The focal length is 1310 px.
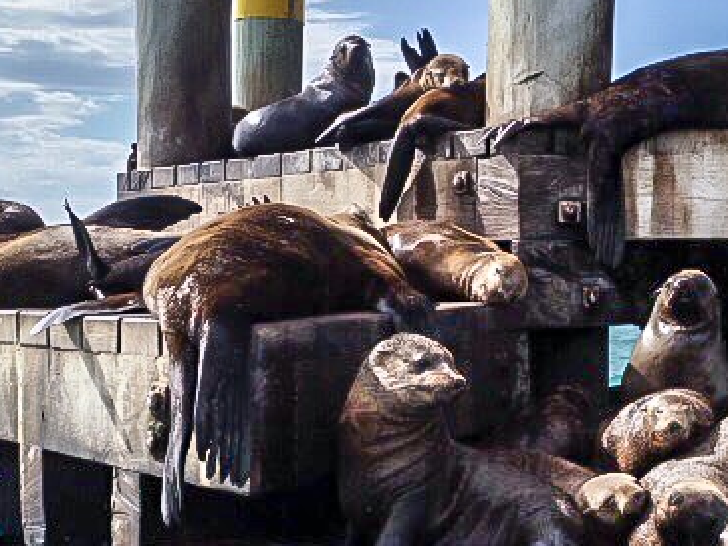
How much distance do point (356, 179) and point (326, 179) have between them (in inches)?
15.6

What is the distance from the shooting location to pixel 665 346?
494cm

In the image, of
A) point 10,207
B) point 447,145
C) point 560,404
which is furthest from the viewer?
point 10,207

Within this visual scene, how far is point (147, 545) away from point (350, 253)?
1.18 metres

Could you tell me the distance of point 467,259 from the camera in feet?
16.7

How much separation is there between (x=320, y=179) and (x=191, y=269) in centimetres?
292

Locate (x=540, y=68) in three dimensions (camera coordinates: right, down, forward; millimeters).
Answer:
(787, -915, 5813)

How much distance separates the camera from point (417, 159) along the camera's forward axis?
19.7 ft

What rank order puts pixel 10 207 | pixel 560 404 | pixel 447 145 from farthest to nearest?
pixel 10 207 → pixel 447 145 → pixel 560 404

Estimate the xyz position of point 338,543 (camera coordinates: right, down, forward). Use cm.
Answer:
(-8, 86, 425)

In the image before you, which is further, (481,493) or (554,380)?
(554,380)

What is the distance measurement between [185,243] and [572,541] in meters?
1.67

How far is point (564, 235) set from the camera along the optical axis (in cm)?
535

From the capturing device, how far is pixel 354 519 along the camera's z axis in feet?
13.3

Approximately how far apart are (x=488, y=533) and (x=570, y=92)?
2.52 meters

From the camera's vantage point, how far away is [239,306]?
4.15 meters

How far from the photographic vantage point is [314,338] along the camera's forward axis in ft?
13.5

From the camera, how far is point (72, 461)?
5465 mm

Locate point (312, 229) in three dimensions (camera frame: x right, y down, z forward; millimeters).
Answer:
(-170, -150, 4554)

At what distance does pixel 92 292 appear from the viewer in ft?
19.0

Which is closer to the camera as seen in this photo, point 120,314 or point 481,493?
point 481,493

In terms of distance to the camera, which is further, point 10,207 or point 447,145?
point 10,207

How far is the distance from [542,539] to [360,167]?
3135mm
